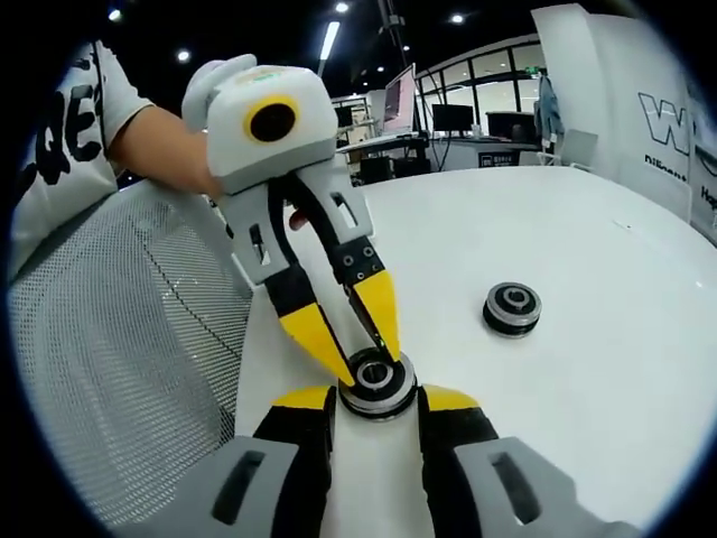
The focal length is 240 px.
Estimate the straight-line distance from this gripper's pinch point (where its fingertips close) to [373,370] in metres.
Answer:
0.01

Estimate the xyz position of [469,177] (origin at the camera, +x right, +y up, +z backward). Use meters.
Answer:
(0.256, 0.247, -0.529)

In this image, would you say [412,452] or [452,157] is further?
[452,157]

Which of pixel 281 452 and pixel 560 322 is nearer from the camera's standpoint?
pixel 281 452

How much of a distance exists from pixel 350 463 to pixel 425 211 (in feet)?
1.12

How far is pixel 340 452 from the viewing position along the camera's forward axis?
9.6 cm

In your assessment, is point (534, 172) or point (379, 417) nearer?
point (379, 417)

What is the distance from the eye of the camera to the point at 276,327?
188 millimetres

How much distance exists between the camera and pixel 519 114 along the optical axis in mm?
2032

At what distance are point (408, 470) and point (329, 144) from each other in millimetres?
178

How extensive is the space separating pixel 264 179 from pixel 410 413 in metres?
0.16

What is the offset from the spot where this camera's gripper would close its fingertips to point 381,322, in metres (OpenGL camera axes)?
(0.002, 0.038, 0.008)

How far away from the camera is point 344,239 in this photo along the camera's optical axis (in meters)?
0.12

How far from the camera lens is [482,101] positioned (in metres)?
2.89

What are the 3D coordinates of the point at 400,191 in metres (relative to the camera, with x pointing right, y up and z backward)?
(0.067, 0.178, -0.481)

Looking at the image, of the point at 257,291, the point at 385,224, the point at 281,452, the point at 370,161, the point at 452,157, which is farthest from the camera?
the point at 370,161

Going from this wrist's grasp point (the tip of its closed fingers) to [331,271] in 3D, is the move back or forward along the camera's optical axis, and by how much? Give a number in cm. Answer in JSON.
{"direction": "forward", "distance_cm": 12.3}

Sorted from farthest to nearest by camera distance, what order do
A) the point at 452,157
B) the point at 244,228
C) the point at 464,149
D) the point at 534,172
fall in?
1. the point at 452,157
2. the point at 464,149
3. the point at 534,172
4. the point at 244,228

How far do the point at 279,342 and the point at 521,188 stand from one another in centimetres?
52.5

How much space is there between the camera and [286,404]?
8.6 cm

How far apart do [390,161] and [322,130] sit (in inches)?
136.34

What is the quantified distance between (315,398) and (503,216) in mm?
334

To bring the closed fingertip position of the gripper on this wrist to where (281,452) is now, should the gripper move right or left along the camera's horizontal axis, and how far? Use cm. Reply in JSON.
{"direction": "left", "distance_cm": 3.2}

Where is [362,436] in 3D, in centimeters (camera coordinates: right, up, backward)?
(-0.4, -8.5, -10.3)

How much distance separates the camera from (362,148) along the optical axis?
67.1cm

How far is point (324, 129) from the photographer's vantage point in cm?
11.0

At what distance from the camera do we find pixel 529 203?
33.8 cm
